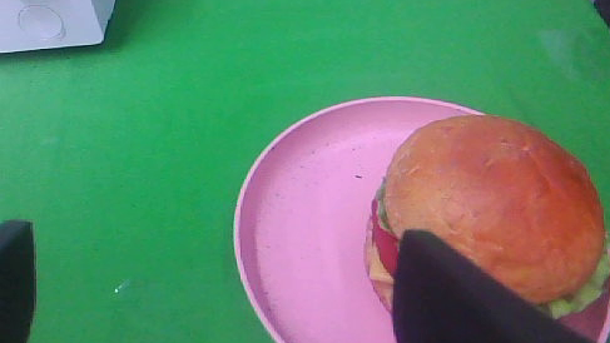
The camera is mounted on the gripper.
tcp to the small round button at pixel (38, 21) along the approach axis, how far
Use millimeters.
Estimated 399 millimeters.
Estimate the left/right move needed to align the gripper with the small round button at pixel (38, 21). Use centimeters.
Something like 13.9 centimeters to the left.
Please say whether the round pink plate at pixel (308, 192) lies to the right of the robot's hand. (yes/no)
Yes.
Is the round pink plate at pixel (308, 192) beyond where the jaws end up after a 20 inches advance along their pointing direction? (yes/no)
No.
